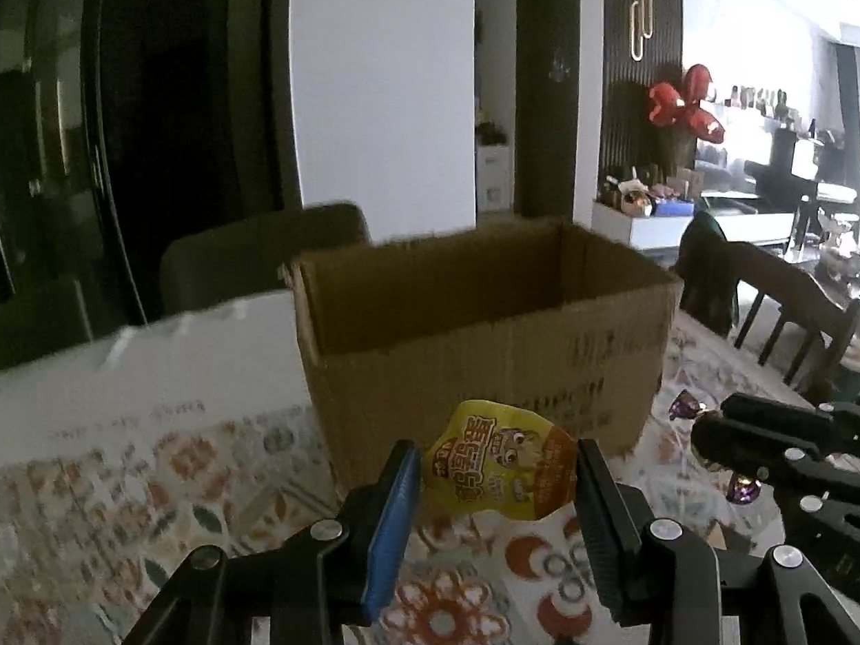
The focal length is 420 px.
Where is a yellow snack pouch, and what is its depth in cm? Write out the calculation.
Position in the image: (500, 461)
Endpoints: (496, 512), (504, 405)
Apparent span = sqrt((504 - 496)^2 + (512 - 405)^2) = 107 px
Actual span ≈ 3.1 cm
Depth = focal length * actual span / apparent span = 420 * 3.1 / 107 = 12.2 cm
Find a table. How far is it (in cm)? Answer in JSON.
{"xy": [224, 369], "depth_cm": 42.4}
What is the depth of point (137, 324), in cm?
120.6
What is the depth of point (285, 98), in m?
1.005
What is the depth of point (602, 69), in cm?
209.4
